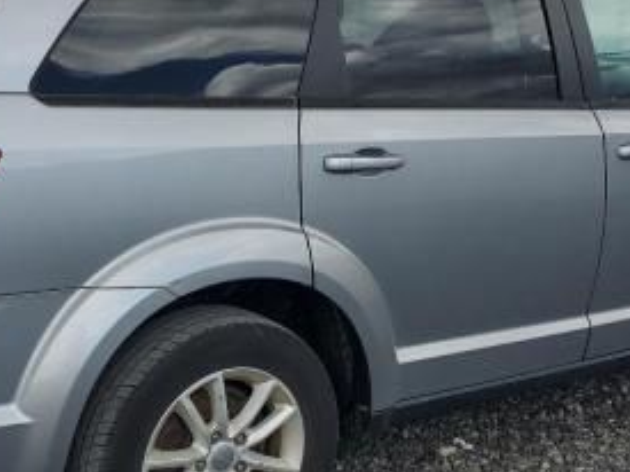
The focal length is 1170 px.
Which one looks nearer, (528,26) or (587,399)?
(528,26)

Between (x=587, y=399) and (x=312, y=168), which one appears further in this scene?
(x=587, y=399)

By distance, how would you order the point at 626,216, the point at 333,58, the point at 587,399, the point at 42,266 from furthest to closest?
the point at 587,399 → the point at 626,216 → the point at 333,58 → the point at 42,266

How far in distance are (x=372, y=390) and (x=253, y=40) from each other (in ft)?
3.31

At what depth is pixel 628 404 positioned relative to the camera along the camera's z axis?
171 inches

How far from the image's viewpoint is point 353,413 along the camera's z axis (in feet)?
10.8

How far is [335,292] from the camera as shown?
3.04m

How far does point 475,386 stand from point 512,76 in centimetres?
91

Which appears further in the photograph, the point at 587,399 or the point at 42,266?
the point at 587,399

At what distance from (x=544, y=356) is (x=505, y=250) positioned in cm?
42

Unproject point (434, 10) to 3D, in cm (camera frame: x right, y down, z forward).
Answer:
(33, -63, 331)

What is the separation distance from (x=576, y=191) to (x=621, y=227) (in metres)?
0.25

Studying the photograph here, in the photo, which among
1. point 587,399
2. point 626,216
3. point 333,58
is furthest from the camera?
point 587,399

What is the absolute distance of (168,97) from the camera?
2775 millimetres

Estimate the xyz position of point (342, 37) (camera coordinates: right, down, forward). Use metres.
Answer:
(0.07, -0.52, 3.09)

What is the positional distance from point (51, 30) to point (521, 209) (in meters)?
1.45

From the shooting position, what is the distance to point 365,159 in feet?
9.99

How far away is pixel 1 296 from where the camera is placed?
2.52 metres

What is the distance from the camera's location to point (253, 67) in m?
2.93

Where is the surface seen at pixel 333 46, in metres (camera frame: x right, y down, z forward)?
(0.05, -0.49, 3.07)

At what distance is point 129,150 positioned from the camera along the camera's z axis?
266 cm

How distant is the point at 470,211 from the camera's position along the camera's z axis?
3267 mm

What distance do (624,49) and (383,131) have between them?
1.08m
